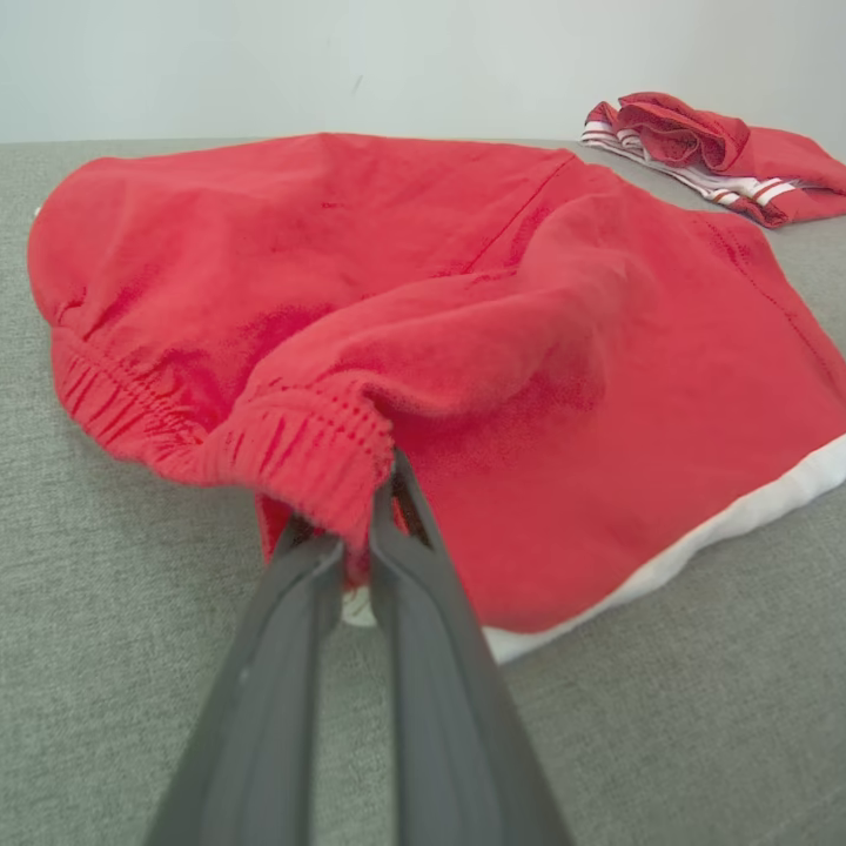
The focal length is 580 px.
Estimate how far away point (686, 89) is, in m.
0.666
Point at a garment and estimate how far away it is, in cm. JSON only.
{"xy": [320, 295], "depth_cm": 17.0}
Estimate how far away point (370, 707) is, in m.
0.136
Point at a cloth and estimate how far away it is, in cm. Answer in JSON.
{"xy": [758, 168], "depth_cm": 37.5}
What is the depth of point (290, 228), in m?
0.181
